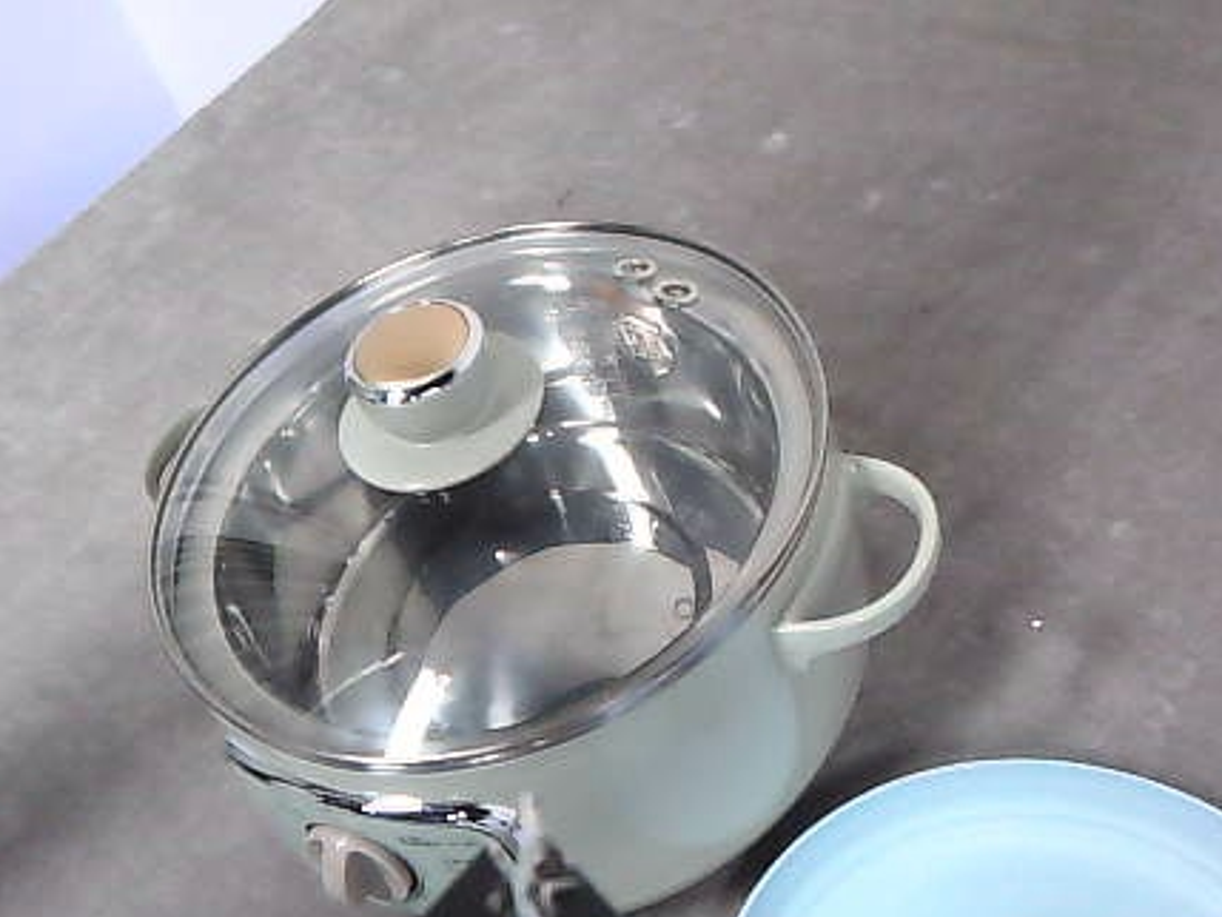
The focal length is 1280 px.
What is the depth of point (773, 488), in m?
0.418
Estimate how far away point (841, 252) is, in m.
0.642
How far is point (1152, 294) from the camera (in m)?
0.567
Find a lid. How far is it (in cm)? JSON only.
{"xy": [591, 477], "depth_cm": 53.5}
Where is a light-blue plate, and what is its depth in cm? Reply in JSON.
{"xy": [989, 904], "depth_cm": 43.4}
